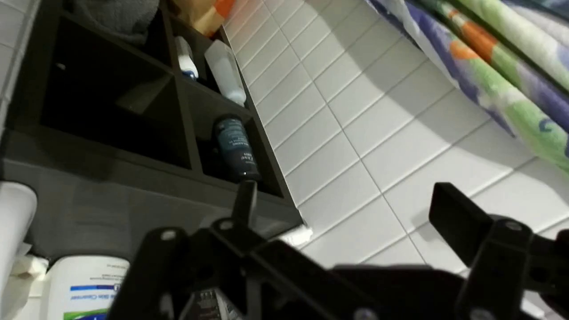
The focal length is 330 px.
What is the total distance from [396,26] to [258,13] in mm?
523

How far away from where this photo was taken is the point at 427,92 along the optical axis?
524mm

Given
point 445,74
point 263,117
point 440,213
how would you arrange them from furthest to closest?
1. point 263,117
2. point 445,74
3. point 440,213

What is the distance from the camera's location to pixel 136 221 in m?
0.409

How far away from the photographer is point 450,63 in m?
0.401

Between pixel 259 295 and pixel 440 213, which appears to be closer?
pixel 259 295

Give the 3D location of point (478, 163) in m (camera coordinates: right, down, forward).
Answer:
(0.269, 0.005, 0.452)

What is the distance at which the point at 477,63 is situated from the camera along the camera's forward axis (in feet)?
1.219

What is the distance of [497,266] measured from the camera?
0.288 feet

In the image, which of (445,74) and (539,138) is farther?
(445,74)

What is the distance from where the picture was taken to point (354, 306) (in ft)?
0.234

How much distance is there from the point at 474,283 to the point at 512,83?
0.355 metres

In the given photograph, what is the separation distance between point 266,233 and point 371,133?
0.827ft

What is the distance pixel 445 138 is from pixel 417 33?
15.8 cm

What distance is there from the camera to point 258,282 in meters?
0.092

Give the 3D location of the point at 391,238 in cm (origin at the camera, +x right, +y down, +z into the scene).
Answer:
(16.3, 11.9, 49.8)

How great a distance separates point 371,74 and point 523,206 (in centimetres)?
32.3

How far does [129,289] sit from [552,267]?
133mm

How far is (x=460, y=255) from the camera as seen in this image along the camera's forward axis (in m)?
0.136

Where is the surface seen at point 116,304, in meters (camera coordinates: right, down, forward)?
(-0.042, 0.036, 0.080)

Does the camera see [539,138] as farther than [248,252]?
Yes

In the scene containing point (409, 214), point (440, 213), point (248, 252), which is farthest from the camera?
point (409, 214)

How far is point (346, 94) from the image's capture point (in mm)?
630
